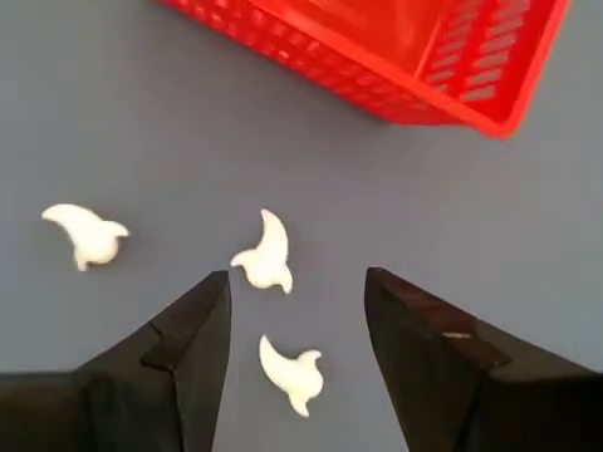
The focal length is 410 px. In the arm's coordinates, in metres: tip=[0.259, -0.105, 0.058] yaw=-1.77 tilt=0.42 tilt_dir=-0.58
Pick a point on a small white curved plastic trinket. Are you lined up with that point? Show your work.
Small white curved plastic trinket: pixel (268, 274)
Where the gripper would land: (257, 275)
Error right in the picture: about 0.005 m
Error up in the picture: about 0.001 m
Picture right, in the arm's axes = (cos(yaw), sin(yaw)) = (cos(-1.77), sin(-1.77)) = (-0.198, -0.980)
Picture up, in the arm's axes = (-sin(yaw), cos(yaw)) = (0.980, -0.198)
Move = error right * picture right + error up * picture up = 0.005 * (-0.198, -0.980) + 0.001 * (0.980, -0.198) = (0.000, -0.005) m
Target = tip + move = (0.259, -0.105) + (0.000, -0.005) = (0.259, -0.110) m
Length of the move = sqrt(0.000^2 + (-0.005)^2) = 0.005 m
Lined up (within 0.02 m)? 0.005 < 0.02, so yes
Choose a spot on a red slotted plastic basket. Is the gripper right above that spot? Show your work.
Red slotted plastic basket: pixel (432, 62)
Where the gripper would land: (257, 275)
Error right in the picture: about 0.079 m
Error up in the picture: about 0.094 m
Picture right, in the arm's axes = (cos(yaw), sin(yaw)) = (cos(-1.77), sin(-1.77)) = (-0.198, -0.980)
Picture up, in the arm's axes = (-sin(yaw), cos(yaw)) = (0.980, -0.198)
Move = error right * picture right + error up * picture up = 0.079 * (-0.198, -0.980) + 0.094 * (0.980, -0.198) = (0.076, -0.096) m
Target = tip + move = (0.259, -0.105) + (0.076, -0.096) = (0.335, -0.201) m
Length of the move = sqrt(0.076^2 + (-0.096)^2) = 0.122 m
Lined up (within 0.02 m)? 0.122 >= 0.02, so no
